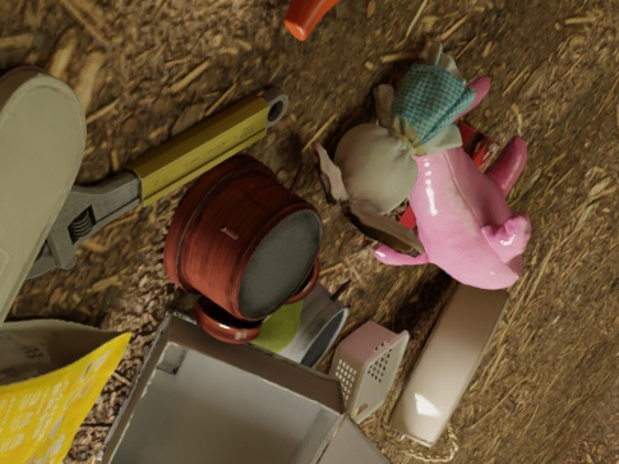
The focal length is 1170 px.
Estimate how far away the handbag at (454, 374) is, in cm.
146.5
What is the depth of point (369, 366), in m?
1.336
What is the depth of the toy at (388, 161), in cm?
100.5
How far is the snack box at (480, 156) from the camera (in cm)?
124.0
